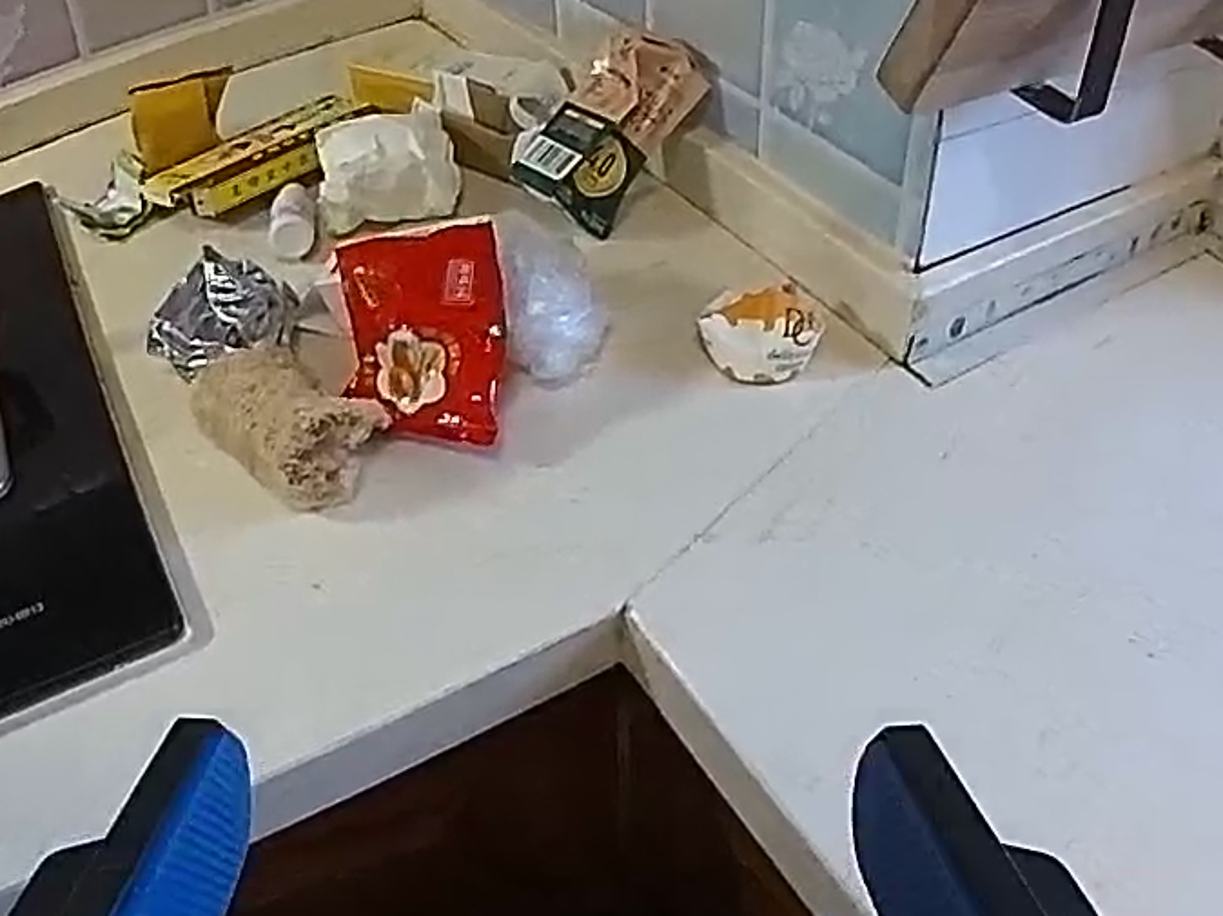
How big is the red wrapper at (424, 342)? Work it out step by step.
Real span ≈ 9.2 cm
Edges: (414, 233), (434, 437)
Span in pixels = √((434 - 414)² + (437 - 233)²) = 205 px
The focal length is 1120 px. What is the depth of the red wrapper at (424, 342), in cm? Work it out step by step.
Distance from the camera = focal length × real span / span in pixels = 1120 × 9.2 / 205 = 50.3 cm
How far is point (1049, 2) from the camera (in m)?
0.352
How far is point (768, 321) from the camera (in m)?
0.496
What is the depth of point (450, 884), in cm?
57.4
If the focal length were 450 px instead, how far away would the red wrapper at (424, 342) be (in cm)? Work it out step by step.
Distance from the camera = focal length × real span / span in pixels = 450 × 9.2 / 205 = 20.2 cm
